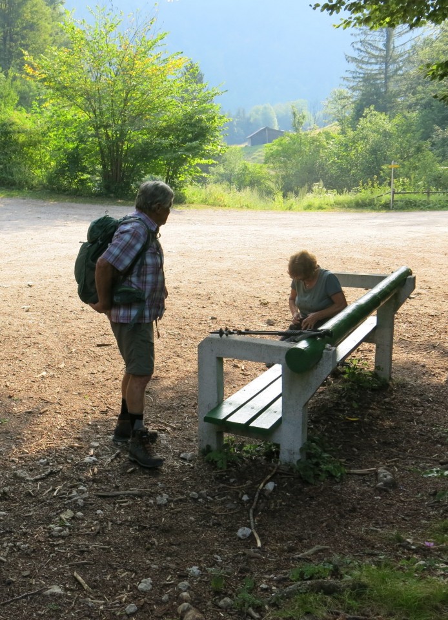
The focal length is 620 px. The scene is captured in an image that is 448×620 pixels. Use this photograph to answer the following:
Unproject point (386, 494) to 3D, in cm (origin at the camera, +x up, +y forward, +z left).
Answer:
(-101, 338, -89)

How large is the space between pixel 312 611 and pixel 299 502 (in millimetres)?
986

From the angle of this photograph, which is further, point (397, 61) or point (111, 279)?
point (397, 61)

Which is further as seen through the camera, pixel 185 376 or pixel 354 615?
pixel 185 376

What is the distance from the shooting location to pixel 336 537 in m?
2.94

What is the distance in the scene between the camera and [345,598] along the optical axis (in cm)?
232

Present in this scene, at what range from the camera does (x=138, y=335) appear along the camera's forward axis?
12.0 ft

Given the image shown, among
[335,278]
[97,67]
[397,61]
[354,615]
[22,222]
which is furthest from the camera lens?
[397,61]

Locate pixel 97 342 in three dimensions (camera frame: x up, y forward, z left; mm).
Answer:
(-315, 5973, 1225)

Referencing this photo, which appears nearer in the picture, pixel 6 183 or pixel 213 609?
pixel 213 609

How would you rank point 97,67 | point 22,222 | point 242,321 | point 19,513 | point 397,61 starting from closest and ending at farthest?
point 19,513 < point 242,321 < point 22,222 < point 97,67 < point 397,61

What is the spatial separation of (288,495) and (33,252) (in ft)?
27.6

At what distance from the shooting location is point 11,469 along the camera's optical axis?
142 inches

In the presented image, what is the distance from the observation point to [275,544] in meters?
2.89

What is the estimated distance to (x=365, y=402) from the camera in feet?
15.4

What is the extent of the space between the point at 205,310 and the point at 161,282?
3504mm

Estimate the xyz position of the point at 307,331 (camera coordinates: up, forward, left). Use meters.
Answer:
(-0.12, 3.45, -0.47)

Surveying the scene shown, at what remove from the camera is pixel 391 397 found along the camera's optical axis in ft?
15.7

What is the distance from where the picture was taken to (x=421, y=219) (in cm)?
1878

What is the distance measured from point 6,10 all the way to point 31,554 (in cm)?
5678

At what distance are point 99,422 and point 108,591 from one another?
186 cm

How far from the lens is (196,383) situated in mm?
5117

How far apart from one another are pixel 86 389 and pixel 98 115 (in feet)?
58.6
